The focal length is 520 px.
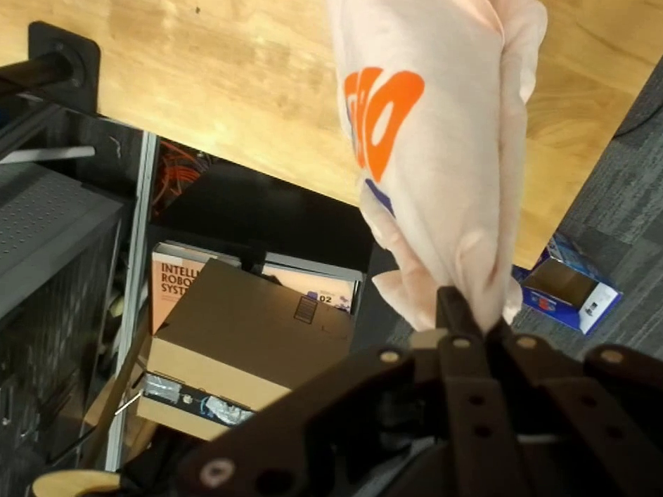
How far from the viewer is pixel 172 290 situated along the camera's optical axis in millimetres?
1159

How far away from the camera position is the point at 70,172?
166.0 cm

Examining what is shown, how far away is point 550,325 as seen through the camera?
1.71 m

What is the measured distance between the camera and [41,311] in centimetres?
119.4

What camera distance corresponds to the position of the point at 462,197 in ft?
0.53

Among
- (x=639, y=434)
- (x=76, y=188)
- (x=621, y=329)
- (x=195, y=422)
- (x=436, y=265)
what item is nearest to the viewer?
(x=639, y=434)

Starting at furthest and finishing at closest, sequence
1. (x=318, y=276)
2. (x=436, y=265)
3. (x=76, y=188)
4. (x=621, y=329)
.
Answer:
1. (x=621, y=329)
2. (x=76, y=188)
3. (x=318, y=276)
4. (x=436, y=265)

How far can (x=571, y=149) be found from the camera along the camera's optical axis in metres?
0.55

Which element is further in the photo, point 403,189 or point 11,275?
point 11,275

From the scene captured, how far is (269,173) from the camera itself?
62.3 cm

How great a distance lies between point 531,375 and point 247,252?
1.03 metres

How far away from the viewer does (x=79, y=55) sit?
586 millimetres

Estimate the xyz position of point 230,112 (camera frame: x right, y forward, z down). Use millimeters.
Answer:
(-113, 595, -154)

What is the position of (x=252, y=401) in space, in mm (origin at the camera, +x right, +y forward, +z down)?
(-134, 896, 262)

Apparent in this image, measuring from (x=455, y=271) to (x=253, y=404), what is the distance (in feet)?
2.63

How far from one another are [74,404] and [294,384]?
108.4 cm

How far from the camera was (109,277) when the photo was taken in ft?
5.05

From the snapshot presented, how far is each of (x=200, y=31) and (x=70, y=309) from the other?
1.02m

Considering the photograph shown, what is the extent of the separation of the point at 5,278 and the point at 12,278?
0.42 inches

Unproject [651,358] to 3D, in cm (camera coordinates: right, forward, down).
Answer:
(7.4, 11.4, 2.6)

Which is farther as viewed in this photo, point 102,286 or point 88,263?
point 102,286

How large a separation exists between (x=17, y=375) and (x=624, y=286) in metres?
1.70

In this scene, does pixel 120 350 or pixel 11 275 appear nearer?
pixel 11 275
